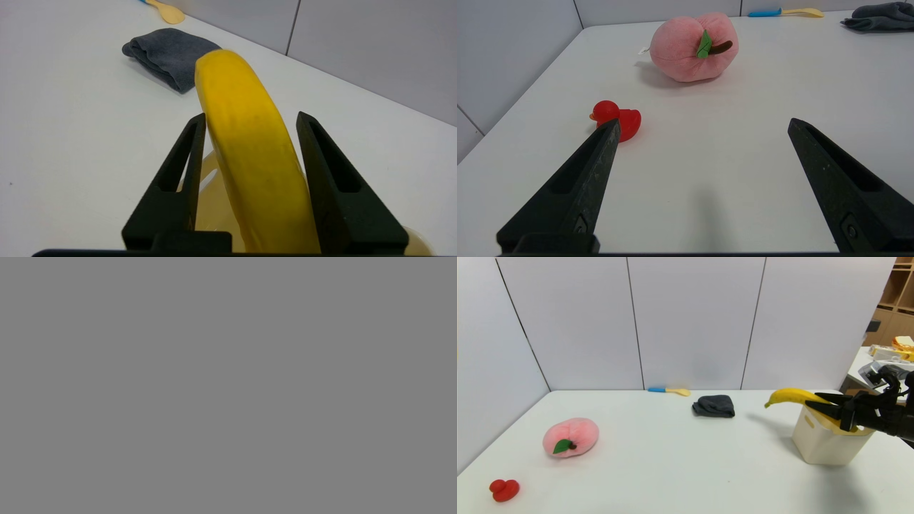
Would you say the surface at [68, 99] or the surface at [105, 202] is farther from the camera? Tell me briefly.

I think the surface at [68, 99].

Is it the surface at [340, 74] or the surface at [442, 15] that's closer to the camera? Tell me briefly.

That would be the surface at [442, 15].

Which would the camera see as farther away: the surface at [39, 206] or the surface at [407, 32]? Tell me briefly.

It would be the surface at [407, 32].

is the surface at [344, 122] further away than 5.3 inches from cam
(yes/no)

Yes.

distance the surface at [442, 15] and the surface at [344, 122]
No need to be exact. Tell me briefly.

I'd say 6 inches.

